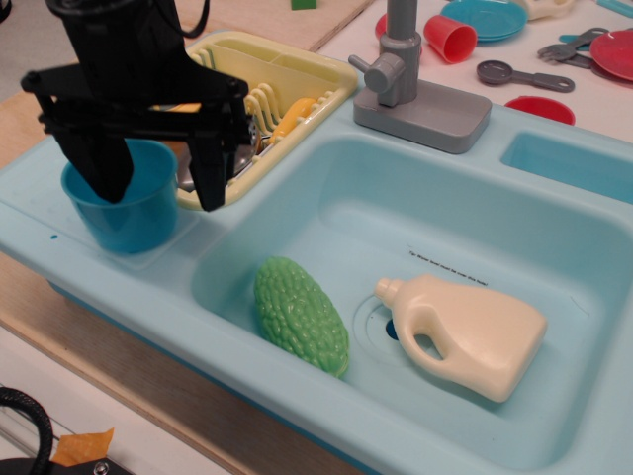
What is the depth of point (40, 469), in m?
0.265
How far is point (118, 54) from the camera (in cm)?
23.6
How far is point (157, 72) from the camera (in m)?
0.252
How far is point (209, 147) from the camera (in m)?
0.263
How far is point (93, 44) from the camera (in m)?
0.233
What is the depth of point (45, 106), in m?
0.274
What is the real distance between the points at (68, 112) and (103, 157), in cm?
2.8
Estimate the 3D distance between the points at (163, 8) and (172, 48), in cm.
1.8
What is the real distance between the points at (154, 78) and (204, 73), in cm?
2.3
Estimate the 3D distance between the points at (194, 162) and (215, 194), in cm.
2.2
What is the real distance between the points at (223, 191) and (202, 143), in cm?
3.2
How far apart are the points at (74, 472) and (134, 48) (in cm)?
18.2
